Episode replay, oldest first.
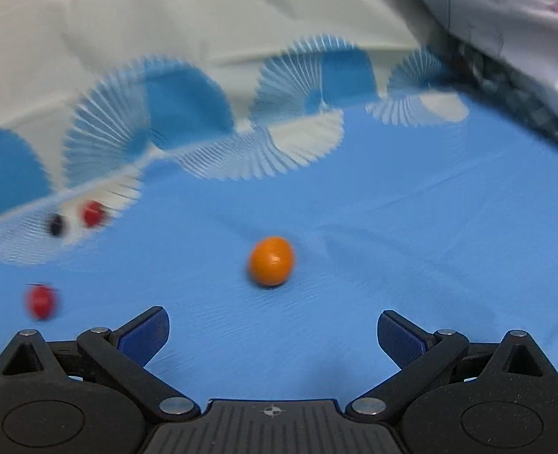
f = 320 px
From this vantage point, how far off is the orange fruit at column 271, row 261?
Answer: 24.7cm.
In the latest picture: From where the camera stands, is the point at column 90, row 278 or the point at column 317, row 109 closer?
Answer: The point at column 90, row 278 is the nearer one.
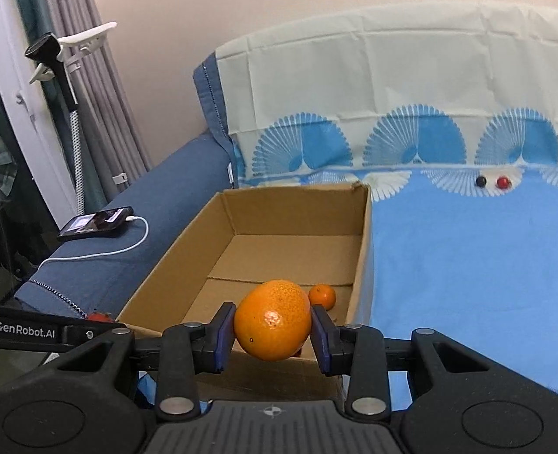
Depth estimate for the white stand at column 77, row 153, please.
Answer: Approximately 82.0cm.
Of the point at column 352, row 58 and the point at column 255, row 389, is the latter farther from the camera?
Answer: no
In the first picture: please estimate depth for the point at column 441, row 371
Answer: Estimated at 6.7cm.
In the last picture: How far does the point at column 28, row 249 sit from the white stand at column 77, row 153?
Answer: Best guess: 109.8cm.
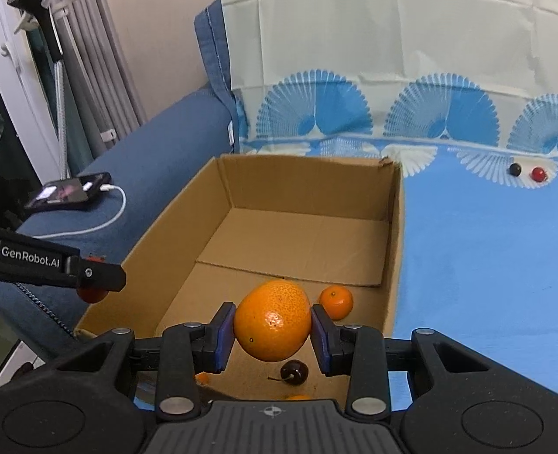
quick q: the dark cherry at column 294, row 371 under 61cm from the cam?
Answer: yes
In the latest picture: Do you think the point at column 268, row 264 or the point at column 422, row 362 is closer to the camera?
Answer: Should be the point at column 422, row 362.
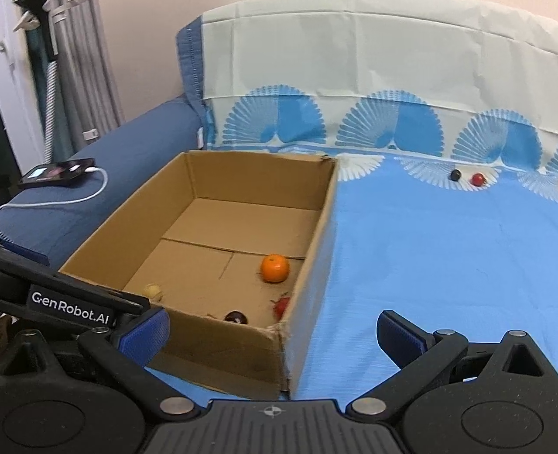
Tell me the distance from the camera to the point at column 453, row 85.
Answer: Looks like 66.1cm.
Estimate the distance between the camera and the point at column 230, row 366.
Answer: Looks like 30.1cm.
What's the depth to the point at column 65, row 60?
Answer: It's about 71.9cm away.
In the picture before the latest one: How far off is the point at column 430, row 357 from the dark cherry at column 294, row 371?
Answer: About 24.7cm apart.
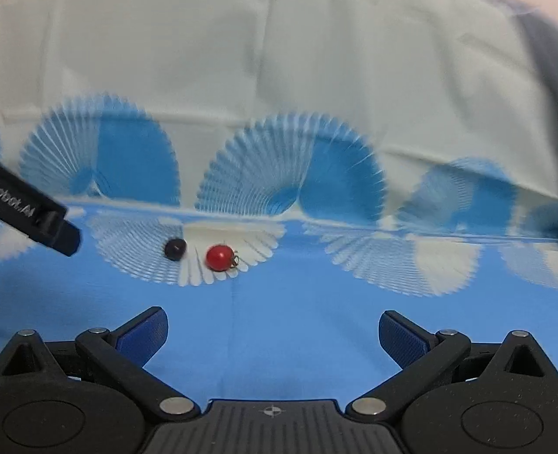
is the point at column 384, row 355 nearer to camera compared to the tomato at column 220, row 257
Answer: yes
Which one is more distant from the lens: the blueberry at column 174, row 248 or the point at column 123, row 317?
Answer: The blueberry at column 174, row 248 sits farther back.
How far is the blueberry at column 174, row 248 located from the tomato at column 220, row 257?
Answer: Best guess: 5.8cm.
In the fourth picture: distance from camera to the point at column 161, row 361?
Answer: I'd estimate 34.3cm.
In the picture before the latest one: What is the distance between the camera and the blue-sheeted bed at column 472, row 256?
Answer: About 46.9cm from the camera.
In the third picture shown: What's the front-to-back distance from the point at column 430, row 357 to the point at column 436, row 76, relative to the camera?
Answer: The point at column 436, row 76 is 51.0cm farther back.
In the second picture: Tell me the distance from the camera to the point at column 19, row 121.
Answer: Roughly 89.6cm from the viewpoint.
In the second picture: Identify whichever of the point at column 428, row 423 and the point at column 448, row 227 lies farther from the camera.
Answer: The farther one is the point at column 448, row 227.
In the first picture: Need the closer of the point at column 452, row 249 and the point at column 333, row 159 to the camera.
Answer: The point at column 452, row 249 is nearer the lens.
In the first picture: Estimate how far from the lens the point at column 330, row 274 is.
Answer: Approximately 25.5cm.
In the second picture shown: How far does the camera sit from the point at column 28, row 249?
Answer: I'd estimate 145.3cm.
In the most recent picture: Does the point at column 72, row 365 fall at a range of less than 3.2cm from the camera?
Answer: no
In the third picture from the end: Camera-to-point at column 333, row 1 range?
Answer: About 57.4cm from the camera.
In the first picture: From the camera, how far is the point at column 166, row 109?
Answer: Estimated at 43.7cm.
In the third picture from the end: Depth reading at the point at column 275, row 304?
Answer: I'd say 12.5cm.
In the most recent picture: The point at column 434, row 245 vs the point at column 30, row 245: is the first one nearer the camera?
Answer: no
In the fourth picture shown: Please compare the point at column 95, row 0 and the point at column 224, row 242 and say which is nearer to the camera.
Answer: Pretty sure it's the point at column 224, row 242.
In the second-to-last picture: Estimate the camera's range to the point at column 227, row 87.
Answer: 79.5cm or so.
